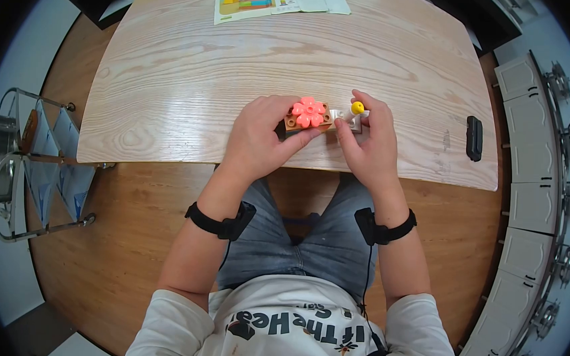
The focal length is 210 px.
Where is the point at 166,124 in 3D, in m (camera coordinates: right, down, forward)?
(-0.209, -0.097, 0.313)

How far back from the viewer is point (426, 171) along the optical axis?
0.325 metres

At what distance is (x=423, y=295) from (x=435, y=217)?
1.082 m

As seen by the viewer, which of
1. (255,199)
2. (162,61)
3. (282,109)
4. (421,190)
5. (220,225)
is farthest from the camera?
(421,190)

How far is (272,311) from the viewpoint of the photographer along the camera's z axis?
261mm

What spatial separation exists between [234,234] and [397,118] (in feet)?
1.171

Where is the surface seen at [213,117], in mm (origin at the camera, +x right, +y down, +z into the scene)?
(-117, -100, 317)

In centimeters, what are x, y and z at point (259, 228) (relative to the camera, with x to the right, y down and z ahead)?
(-6.1, 11.8, 47.5)

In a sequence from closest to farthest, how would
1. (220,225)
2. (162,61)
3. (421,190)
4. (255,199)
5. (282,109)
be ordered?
1. (282,109)
2. (220,225)
3. (162,61)
4. (255,199)
5. (421,190)

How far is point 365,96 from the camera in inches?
10.02

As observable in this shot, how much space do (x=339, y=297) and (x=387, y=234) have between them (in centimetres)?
15.5

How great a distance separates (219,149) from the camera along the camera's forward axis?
1.042 feet

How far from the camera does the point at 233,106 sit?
0.320m

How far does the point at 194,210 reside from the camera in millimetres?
277

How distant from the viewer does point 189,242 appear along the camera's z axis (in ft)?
0.852

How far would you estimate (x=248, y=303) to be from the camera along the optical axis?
296 millimetres

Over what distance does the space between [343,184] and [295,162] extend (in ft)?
1.004

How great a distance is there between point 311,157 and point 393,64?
268 mm

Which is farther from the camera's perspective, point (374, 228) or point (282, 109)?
point (374, 228)

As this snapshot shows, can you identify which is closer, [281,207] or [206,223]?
[206,223]

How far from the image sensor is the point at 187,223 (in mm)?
273

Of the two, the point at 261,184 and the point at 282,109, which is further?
the point at 261,184

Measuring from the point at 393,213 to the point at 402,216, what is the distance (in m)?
0.020
